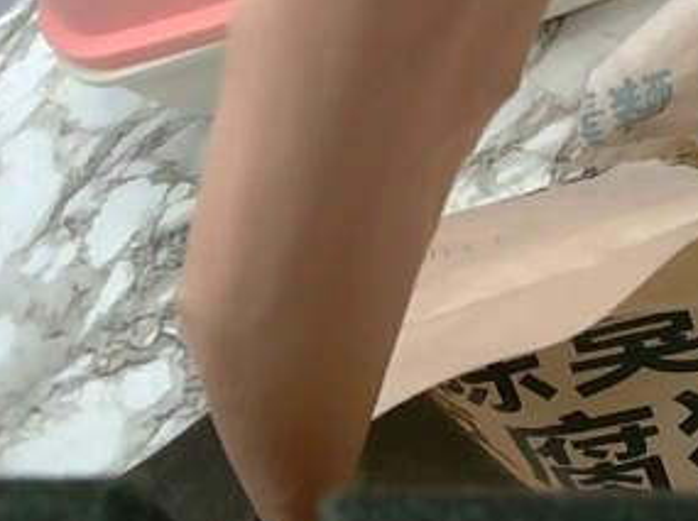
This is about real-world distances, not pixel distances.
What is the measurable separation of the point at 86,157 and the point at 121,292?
104 millimetres

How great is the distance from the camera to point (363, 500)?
0.035 metres

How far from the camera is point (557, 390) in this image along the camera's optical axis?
14.7cm

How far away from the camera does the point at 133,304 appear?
1.612 feet

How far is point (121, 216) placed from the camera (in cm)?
52.4

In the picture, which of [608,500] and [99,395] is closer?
[608,500]

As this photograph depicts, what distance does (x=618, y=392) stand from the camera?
0.149 m

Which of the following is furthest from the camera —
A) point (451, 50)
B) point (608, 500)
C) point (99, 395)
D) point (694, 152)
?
point (99, 395)

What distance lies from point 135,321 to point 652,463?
0.362m

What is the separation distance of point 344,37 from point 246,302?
0.022 meters

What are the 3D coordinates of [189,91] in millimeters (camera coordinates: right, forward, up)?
(-75, 453, 80)

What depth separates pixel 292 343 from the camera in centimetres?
7.7

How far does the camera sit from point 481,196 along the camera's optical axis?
1.327ft

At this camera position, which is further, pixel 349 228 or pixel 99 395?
pixel 99 395

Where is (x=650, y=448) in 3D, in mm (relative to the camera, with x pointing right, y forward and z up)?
(49, 157, -31)

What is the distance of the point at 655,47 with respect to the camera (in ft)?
0.513

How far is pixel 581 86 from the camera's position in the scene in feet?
1.313

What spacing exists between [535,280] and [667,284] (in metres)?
0.024

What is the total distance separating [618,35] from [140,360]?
0.269 m

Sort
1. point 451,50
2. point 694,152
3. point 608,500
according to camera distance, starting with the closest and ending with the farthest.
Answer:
point 608,500 < point 451,50 < point 694,152

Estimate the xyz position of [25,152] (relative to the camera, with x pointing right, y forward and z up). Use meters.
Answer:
(-0.199, 0.595, 0.067)
